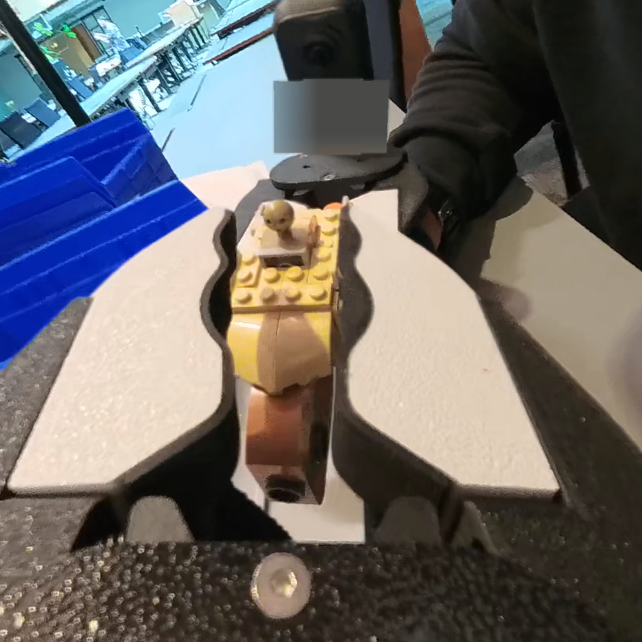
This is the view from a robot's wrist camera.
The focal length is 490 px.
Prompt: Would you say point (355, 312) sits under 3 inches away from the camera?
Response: no

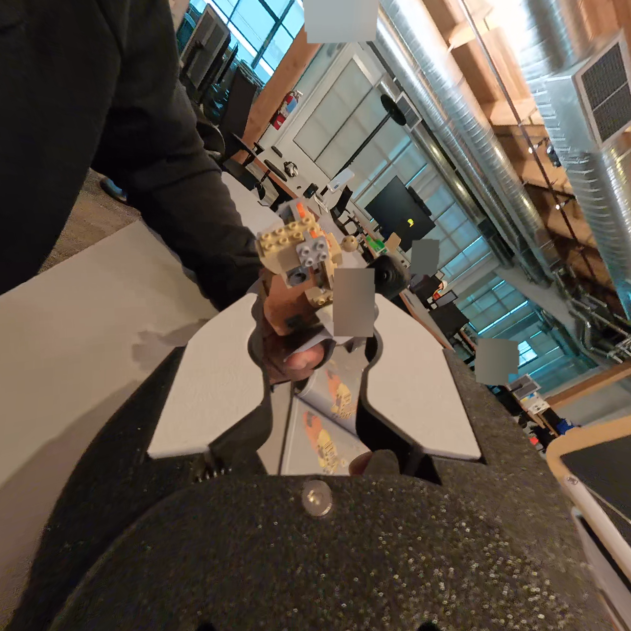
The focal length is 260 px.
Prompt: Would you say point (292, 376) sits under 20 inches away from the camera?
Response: yes

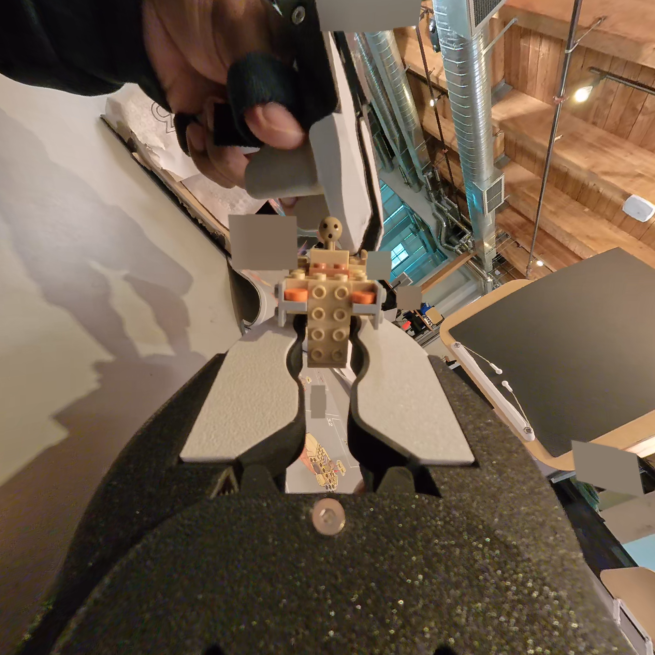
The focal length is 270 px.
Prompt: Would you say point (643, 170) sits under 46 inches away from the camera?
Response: no

